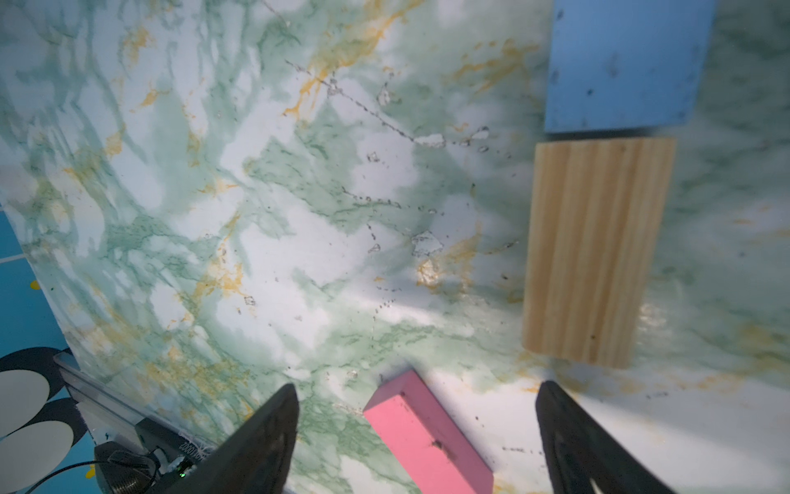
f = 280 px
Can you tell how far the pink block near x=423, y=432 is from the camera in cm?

about 11.7 cm

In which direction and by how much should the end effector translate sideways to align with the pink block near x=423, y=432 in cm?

right: 0.5 cm

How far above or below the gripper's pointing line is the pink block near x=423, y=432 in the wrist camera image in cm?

down: 3.2 cm

